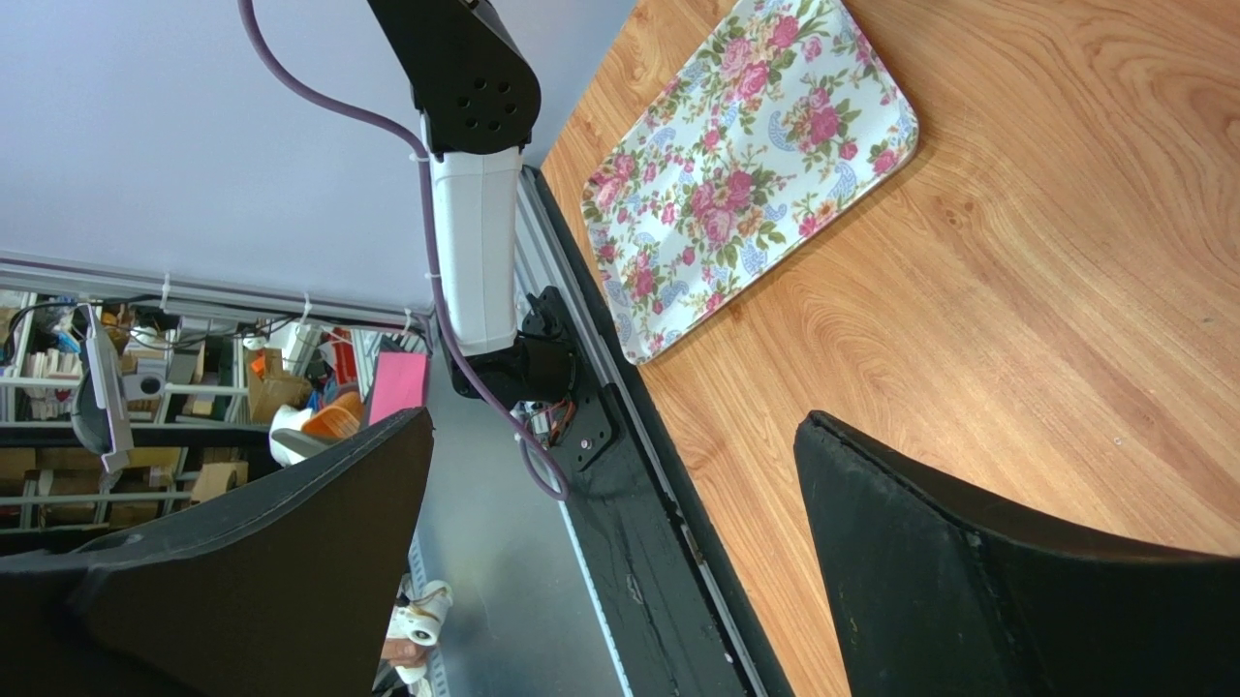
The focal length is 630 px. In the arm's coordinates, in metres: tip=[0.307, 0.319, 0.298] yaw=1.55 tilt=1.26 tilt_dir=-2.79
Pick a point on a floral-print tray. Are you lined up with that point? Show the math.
Floral-print tray: at (777, 127)
Where the gripper would land, going straight down: (1013, 451)
Gap right in the image ≈ -0.126 m
Gap up in the image ≈ 0.247 m
Image right, in the arm's axes = (cos(yaw), sin(yaw)) = (cos(1.55), sin(1.55)) = (0.021, 1.000)
Image up, in the arm's axes = (-sin(yaw), cos(yaw)) = (-1.000, 0.021)
Move = gap right * image right + gap up * image up = -0.126 * (0.021, 1.000) + 0.247 * (-1.000, 0.021) = (-0.250, -0.121) m
New position = tip + move = (0.307, 0.319) + (-0.250, -0.121) = (0.057, 0.198) m
Length of the move = sqrt((-0.250)^2 + (-0.121)^2) = 0.278 m
Lined up (within 0.02 m)? 0.278 >= 0.02, so no
